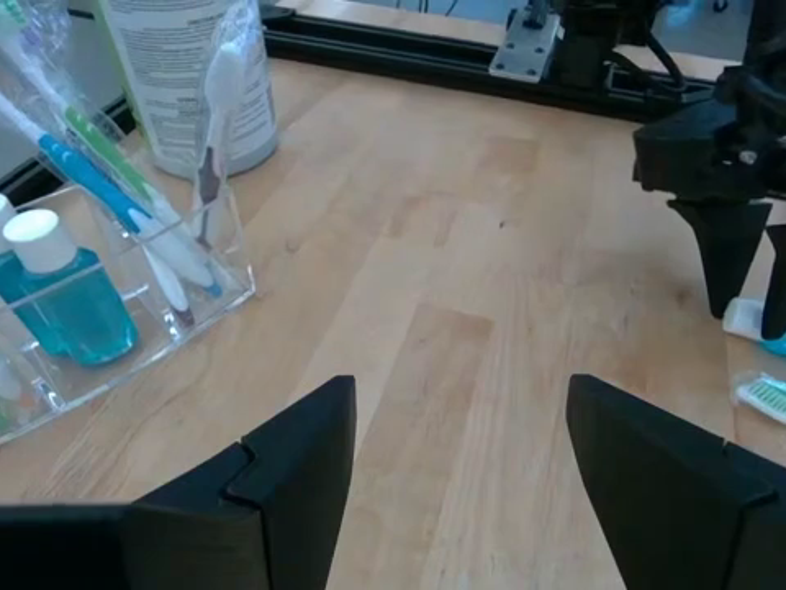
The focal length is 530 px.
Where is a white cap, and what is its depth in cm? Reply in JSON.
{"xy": [36, 235], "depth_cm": 22.9}
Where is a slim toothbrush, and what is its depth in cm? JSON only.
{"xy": [768, 394], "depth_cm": 28.0}
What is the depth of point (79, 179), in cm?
25.8
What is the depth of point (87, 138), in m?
0.251
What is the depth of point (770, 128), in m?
0.247
